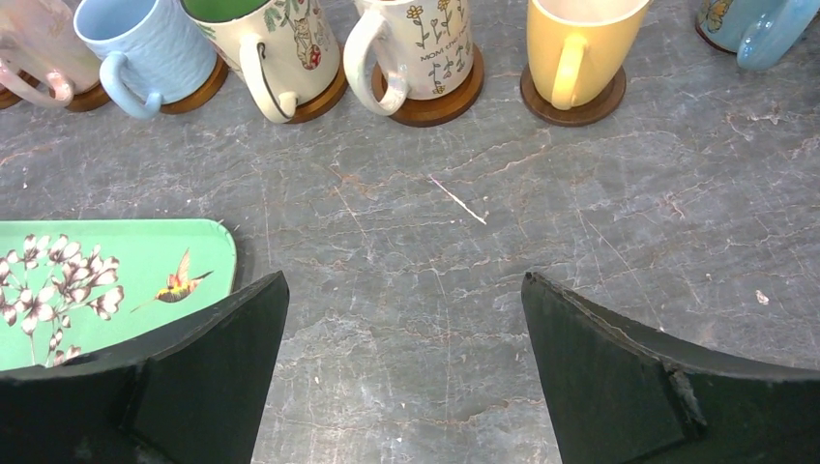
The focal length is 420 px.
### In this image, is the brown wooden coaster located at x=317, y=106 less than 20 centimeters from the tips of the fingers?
Nope

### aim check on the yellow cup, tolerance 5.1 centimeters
Nope

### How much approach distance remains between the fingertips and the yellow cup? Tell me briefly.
19.2 centimeters more.

